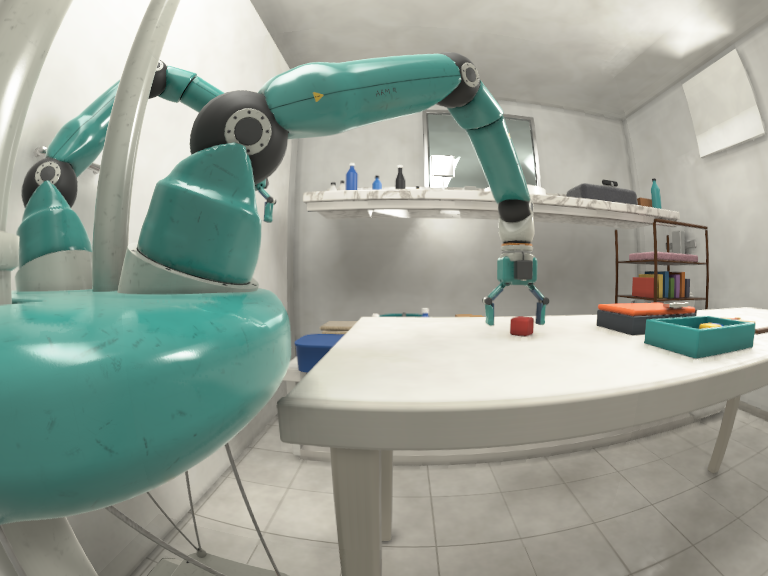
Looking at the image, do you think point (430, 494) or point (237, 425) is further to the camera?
point (430, 494)

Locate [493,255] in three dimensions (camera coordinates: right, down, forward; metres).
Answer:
(0.959, -0.285, 2.811)

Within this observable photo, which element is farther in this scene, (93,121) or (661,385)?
(93,121)

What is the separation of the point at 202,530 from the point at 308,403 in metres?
1.100

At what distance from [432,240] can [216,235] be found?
2.653 metres

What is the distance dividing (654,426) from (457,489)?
124.1cm

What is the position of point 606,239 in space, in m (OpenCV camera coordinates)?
(2.169, -0.473, 2.736)

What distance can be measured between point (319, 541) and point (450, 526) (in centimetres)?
46.7

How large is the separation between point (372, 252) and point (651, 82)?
300.6 cm

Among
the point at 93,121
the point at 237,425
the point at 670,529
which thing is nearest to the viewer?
the point at 237,425

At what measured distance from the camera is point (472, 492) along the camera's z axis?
1.182 metres

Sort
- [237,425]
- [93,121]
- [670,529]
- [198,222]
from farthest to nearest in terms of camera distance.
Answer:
1. [670,529]
2. [93,121]
3. [198,222]
4. [237,425]

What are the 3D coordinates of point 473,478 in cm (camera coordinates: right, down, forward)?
(39.9, 84.9, 128.7)

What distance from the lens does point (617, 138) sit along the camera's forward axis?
2675 millimetres

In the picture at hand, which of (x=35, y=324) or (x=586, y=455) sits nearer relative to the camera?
(x=35, y=324)

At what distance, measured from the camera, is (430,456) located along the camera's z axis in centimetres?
142.2

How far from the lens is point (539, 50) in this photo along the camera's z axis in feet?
6.124

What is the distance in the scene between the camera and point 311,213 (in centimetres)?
288.5

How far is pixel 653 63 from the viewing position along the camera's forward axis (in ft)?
5.191

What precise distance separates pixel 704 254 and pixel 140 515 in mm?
3608

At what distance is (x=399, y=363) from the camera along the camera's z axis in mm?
447

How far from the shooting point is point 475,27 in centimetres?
172.9

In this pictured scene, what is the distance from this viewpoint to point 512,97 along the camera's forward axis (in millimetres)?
2655
